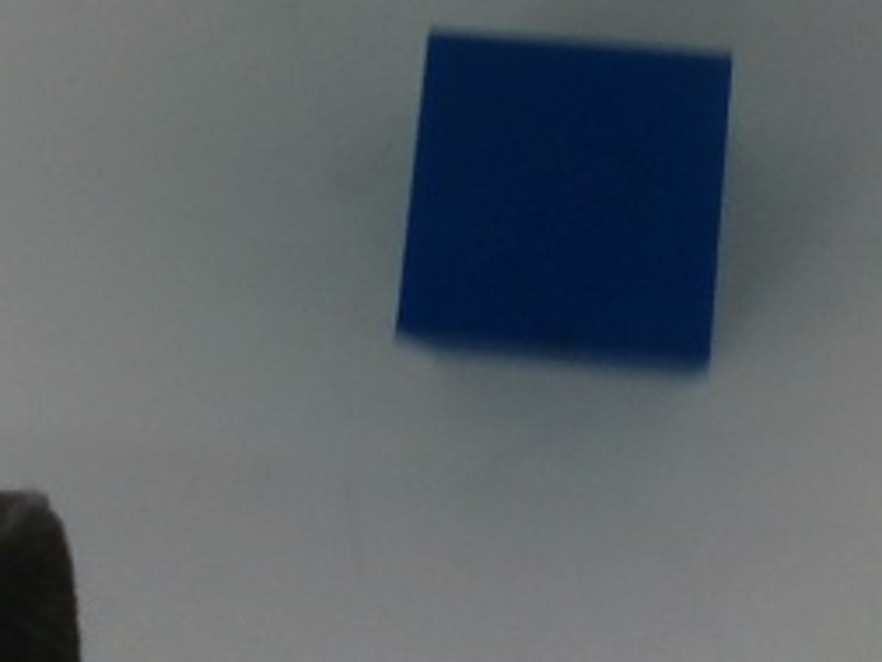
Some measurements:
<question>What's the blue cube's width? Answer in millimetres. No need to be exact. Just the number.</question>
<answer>49</answer>
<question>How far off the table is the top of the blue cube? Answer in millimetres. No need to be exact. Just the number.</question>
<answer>53</answer>
